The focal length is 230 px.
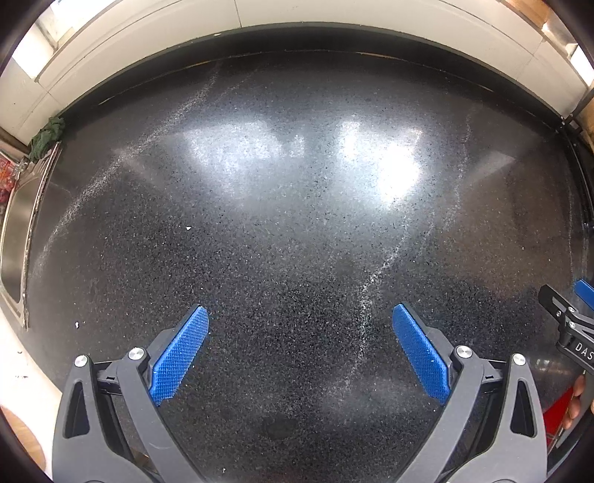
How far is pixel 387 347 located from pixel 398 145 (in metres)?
0.183

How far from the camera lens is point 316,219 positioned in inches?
7.24

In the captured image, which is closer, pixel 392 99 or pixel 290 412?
pixel 290 412

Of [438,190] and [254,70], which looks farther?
[254,70]

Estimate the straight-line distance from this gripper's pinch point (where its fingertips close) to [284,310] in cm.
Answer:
4.5

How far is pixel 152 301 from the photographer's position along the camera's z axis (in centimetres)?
17.8

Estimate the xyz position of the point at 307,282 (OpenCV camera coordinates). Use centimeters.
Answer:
(0.7, 3.1, 17.4)

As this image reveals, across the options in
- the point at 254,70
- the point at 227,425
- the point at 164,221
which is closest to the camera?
the point at 227,425

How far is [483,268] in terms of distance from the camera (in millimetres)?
155

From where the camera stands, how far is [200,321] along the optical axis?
10.8 cm

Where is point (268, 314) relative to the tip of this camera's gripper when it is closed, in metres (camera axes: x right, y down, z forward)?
(-0.022, 0.021, 0.040)

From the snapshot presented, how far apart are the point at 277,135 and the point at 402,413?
0.283 metres

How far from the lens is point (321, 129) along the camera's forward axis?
0.203 meters

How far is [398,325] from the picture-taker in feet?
0.353

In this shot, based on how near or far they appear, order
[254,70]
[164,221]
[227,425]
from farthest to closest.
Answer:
[254,70]
[164,221]
[227,425]

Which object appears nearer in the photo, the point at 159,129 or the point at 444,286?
the point at 444,286

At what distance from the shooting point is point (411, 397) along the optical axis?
0.471ft

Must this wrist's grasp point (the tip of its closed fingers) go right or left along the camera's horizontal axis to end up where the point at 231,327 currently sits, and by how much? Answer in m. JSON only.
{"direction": "left", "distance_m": 0.053}

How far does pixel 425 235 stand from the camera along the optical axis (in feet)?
0.563

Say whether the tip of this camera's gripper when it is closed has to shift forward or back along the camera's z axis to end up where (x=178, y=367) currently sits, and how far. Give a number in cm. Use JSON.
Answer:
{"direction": "back", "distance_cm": 5.5}

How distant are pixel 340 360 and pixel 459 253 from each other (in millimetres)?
134

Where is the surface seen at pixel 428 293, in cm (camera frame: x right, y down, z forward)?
(10.6, 4.2, 16.1)

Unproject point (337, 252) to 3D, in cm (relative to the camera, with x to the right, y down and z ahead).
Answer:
(3.1, 0.8, 17.7)

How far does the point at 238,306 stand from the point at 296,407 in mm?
98

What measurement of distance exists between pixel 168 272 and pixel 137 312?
58 mm

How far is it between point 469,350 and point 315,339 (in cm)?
11.8

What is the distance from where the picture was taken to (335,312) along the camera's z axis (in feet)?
0.549
